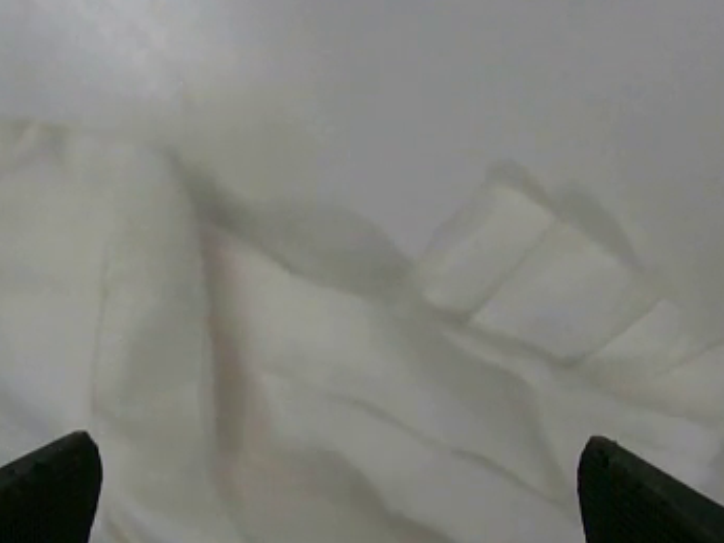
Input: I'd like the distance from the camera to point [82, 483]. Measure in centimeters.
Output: around 13.6 centimeters
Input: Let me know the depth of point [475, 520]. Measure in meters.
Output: around 0.335 meters
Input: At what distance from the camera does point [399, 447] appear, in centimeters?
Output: around 32.6 centimeters
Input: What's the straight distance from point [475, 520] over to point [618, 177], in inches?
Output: around 6.4 inches
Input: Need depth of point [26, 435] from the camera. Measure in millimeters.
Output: around 271 millimeters
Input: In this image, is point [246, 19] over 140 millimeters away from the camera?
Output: yes
